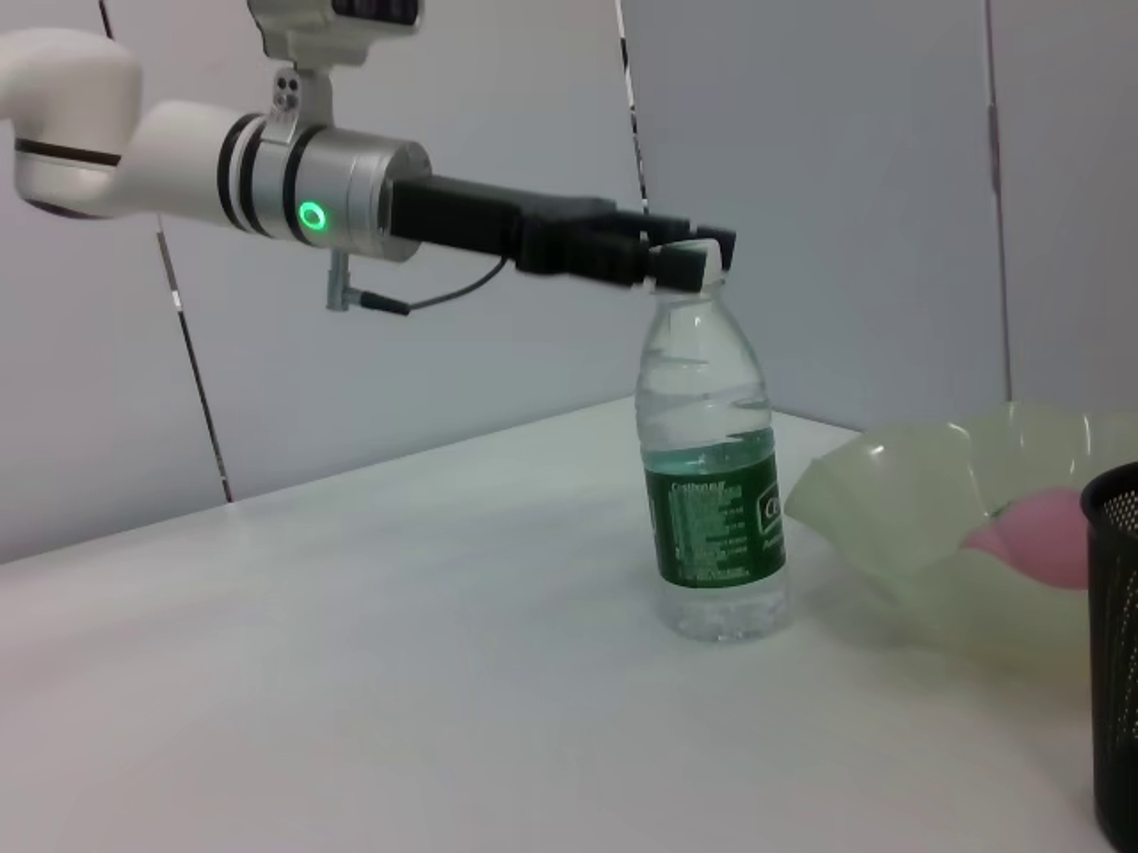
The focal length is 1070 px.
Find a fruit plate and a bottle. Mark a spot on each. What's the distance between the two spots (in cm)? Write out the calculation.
Fruit plate: at (957, 519), depth ≈ 54.7 cm
Bottle: at (701, 390), depth ≈ 45.2 cm
Difference across the image ≈ 15.3 cm
Depth difference = 54.7 - 45.2 = 9.5 cm
Total distance = √(difference across the image² + depth difference²) = √(15.3² + 9.5²) = 18.0 cm
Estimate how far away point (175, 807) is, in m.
0.42
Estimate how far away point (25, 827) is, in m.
0.42
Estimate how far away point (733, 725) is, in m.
0.42
